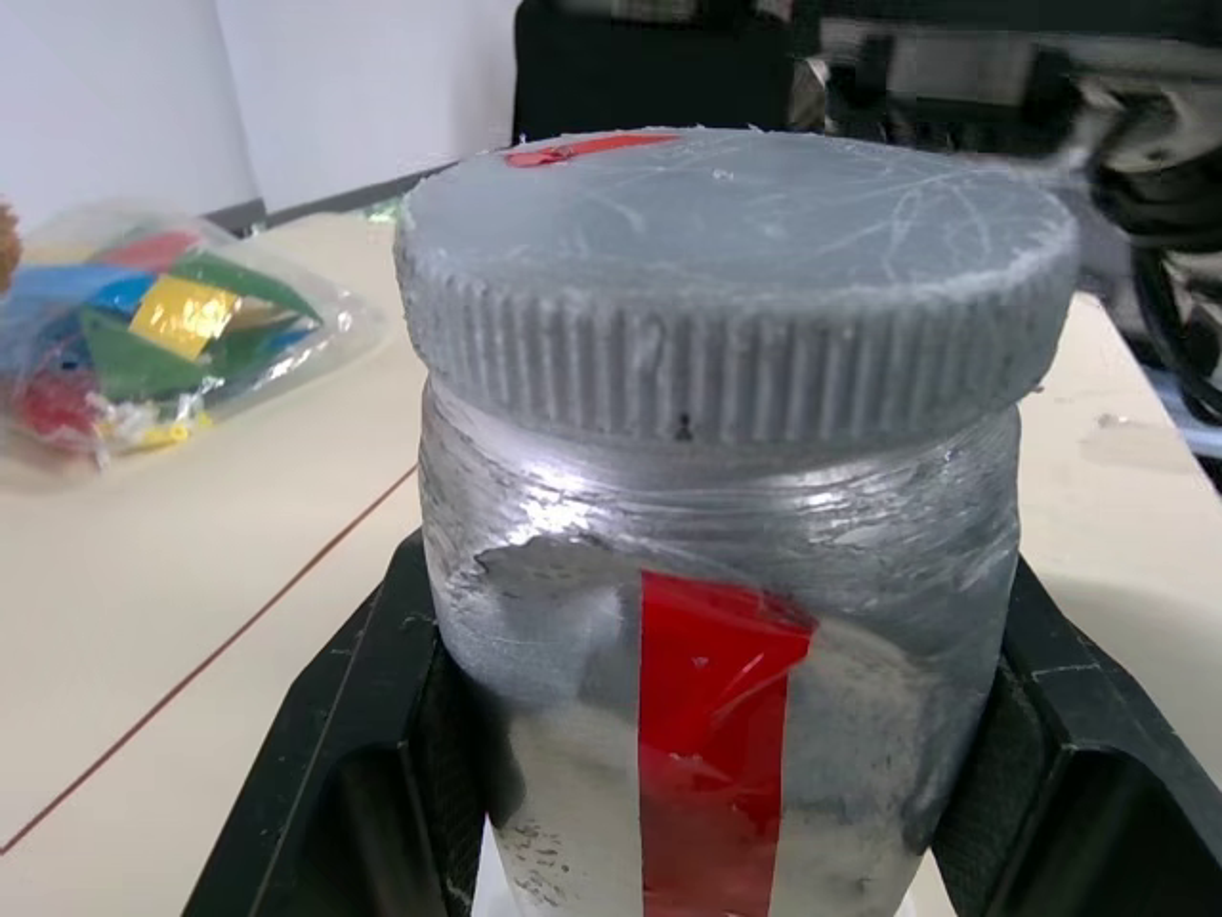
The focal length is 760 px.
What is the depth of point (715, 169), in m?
0.067
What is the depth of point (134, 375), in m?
0.364
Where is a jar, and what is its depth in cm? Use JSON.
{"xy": [697, 679], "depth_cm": 5.5}
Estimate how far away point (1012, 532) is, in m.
0.060
